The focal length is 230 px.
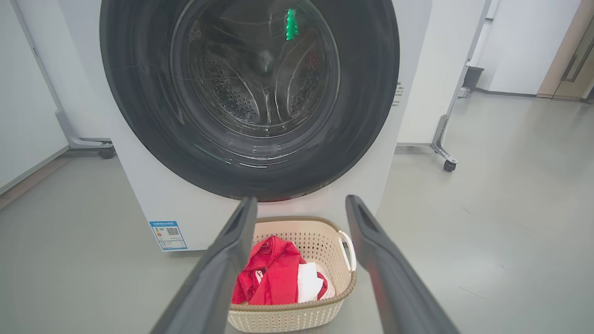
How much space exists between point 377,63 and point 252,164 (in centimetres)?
30.0

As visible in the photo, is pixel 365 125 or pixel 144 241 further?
pixel 144 241

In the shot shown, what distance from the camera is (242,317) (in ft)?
1.329

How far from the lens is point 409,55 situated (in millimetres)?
413

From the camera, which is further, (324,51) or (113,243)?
(113,243)

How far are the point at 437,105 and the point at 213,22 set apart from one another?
1081mm

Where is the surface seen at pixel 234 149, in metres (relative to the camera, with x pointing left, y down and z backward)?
(0.136, -0.060, -0.482)

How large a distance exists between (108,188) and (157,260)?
0.403 m

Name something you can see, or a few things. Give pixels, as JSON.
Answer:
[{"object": "washing machine", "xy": [139, 194]}, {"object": "basket", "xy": [287, 315]}]

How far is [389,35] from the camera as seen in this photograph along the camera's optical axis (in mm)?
361

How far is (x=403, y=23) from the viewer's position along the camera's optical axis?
1.255ft

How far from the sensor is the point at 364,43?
14.79 inches

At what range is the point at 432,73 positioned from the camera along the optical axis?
1014mm

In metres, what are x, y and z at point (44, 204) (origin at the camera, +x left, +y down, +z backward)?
(0.768, 0.082, -0.646)

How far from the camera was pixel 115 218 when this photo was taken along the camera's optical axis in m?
0.653

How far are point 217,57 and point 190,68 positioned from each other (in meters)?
0.060

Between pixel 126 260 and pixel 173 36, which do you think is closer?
pixel 173 36

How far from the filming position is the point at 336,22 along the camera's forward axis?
365 millimetres
